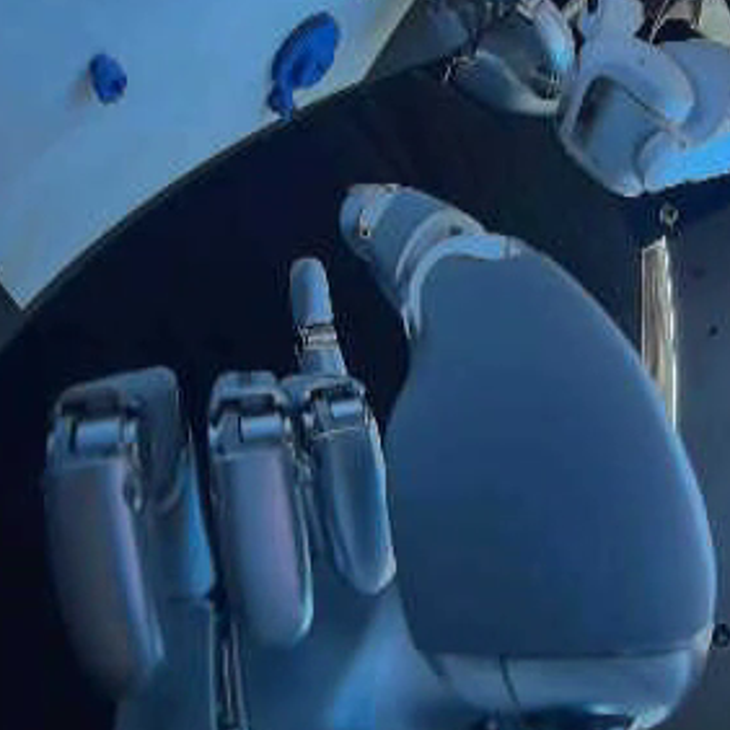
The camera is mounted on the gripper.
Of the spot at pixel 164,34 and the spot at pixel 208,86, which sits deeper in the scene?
The spot at pixel 208,86
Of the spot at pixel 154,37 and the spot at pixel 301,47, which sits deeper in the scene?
The spot at pixel 301,47
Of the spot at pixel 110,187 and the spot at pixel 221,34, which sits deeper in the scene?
The spot at pixel 110,187
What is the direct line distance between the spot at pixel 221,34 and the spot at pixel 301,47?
3.0 inches
